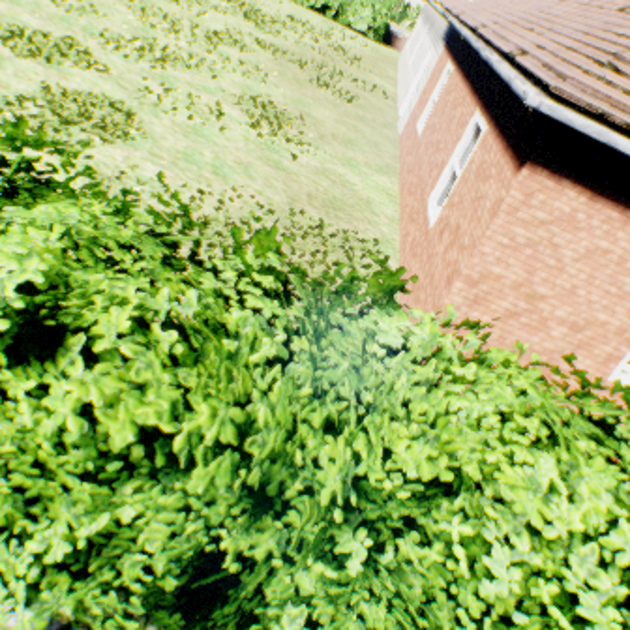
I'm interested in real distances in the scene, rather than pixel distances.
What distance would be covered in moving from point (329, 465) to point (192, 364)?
2.35 ft

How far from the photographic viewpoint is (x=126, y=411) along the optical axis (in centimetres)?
234

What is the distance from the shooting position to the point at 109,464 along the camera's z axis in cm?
273

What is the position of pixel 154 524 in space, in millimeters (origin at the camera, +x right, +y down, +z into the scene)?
(-741, 962, 3149)

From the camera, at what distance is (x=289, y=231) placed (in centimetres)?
858

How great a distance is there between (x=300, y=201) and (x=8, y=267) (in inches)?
294

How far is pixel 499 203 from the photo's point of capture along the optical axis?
572 cm

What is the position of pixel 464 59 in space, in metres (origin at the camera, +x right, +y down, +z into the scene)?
(2.86, -4.93, 10.70)

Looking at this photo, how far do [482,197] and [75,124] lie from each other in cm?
583

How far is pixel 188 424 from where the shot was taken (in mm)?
2252

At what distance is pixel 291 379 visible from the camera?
8.65ft

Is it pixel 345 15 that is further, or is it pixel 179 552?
pixel 345 15

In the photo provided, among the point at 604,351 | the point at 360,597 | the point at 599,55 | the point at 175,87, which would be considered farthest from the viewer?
the point at 175,87

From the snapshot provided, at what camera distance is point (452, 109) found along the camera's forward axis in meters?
9.84

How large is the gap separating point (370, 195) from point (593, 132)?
21.3 ft

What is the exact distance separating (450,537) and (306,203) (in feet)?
24.0

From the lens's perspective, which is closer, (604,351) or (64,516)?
(64,516)

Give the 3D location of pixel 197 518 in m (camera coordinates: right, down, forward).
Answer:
(-0.55, 0.95, 3.17)

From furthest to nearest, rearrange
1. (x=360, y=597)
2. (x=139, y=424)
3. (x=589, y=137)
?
(x=589, y=137), (x=360, y=597), (x=139, y=424)

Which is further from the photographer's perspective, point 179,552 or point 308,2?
point 308,2

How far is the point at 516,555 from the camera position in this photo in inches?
100

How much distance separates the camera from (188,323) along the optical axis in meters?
2.91

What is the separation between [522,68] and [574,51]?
580mm
